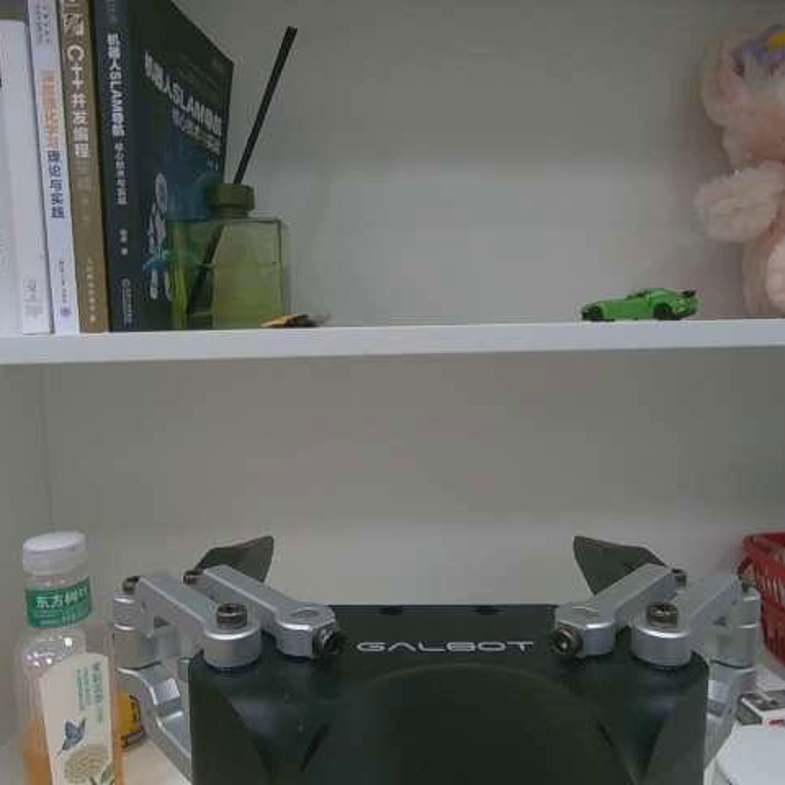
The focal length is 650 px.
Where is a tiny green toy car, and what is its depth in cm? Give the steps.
Location: (640, 306)
Edge pixels: (582, 306), (698, 303)
Size in pixels = sqrt((698 - 582)**2 + (306 - 303)**2) = 116 px
Actual size ~ 8.2 cm
Depth = focal length * actual size / size in pixels = 650 * 8.2 / 116 = 45.9 cm
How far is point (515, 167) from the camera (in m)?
0.647
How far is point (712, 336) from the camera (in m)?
0.431
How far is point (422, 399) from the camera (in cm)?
66.6
